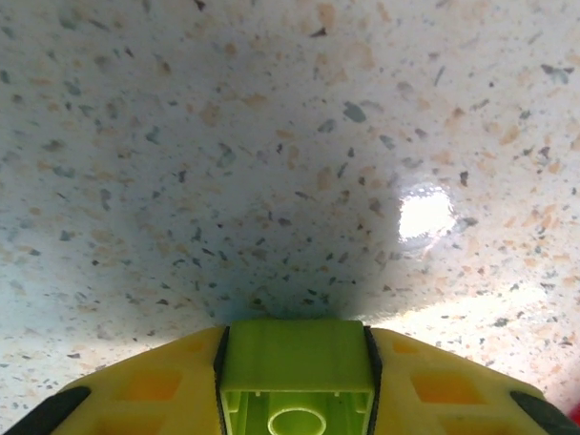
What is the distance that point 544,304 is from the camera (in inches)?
3.95

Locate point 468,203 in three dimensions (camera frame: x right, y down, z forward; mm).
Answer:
(41, -3, 84)

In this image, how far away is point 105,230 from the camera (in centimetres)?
8.2

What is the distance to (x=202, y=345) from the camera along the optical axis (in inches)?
3.13

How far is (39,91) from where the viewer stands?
6.7 cm

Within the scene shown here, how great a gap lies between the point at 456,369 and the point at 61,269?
0.087m

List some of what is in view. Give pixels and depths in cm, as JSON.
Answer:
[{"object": "light green lego", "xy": [298, 376], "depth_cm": 7.6}]

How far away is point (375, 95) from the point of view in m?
0.071

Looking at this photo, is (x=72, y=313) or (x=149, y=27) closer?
(x=149, y=27)

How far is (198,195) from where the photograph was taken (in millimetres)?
79

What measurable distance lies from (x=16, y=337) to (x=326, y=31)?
0.103m

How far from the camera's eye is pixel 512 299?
9.8 cm

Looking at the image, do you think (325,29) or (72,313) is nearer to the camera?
(325,29)

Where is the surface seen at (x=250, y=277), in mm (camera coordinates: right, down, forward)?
(-10, 14, 90)

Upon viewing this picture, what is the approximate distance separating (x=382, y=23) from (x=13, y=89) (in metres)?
0.068

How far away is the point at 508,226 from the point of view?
87 millimetres

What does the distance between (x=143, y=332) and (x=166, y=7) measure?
75 mm
